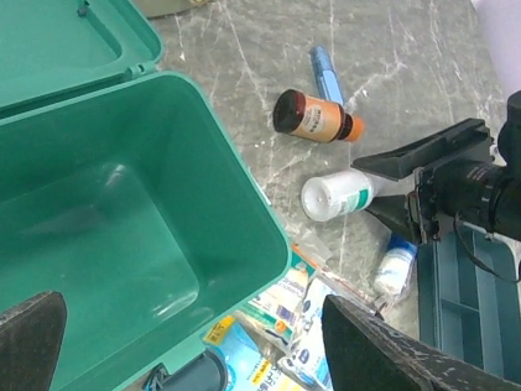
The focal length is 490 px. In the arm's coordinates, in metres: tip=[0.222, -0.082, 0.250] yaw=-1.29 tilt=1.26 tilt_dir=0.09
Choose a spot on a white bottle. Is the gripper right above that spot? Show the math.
White bottle: pixel (342, 192)
Spot straight below the gripper: (55, 367)
Error right in the image ≈ 0.251 m
Error up in the image ≈ 0.176 m
Image right, in the arm's axes = (cos(yaw), sin(yaw)) = (cos(-1.29), sin(-1.29)) = (0.277, -0.961)
Image up, in the arm's axes = (-sin(yaw), cos(yaw)) = (0.961, 0.277)
Move = error right × image right + error up × image up = 0.251 × (0.277, -0.961) + 0.176 × (0.961, 0.277) = (0.239, -0.192) m
Goal = tip + move = (0.222, -0.082) + (0.239, -0.192) = (0.461, -0.274) m
Distance to move = √(0.239² + (-0.192)²) = 0.307 m
Lined up (within 0.02 m)? 0.307 ≥ 0.02, so no
